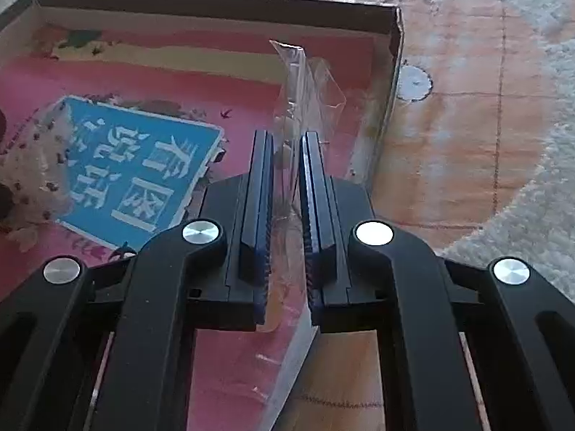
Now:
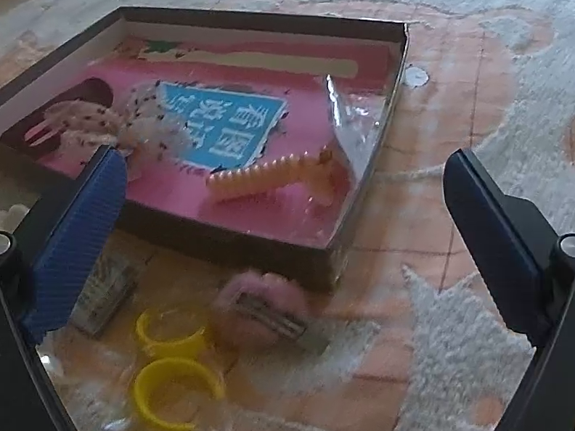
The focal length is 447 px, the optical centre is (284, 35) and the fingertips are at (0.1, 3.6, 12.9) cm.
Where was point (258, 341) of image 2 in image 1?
out of view
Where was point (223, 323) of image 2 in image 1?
out of view
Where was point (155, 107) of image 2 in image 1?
[52, 140]
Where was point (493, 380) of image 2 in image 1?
out of view
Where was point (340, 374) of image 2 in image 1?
out of view
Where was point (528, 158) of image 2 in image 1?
out of view
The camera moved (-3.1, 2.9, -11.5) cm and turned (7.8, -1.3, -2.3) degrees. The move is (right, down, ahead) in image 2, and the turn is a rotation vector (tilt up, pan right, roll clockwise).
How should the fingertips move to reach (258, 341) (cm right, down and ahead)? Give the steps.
In image 1: out of view, so can't triangulate
Depth ≈ 15.3 cm
Right of the camera ≈ -1.0 cm
Down from the camera ≈ 12.7 cm
From the fingertips = (right, down, depth) - fingertips = (-1.0, 12.7, 15.3) - (0.1, 3.6, 12.9) = (-1.1, 9.1, 2.4) cm
Would closing now pinch that exact spot? no
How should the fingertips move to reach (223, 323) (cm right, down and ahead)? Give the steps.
In image 1: out of view, so can't triangulate
Depth ≈ 15.5 cm
Right of the camera ≈ -2.5 cm
Down from the camera ≈ 11.9 cm
From the fingertips = (right, down, depth) - fingertips = (-2.5, 11.9, 15.5) - (0.1, 3.6, 12.9) = (-2.6, 8.3, 2.6) cm
Would closing now pinch that exact spot? no
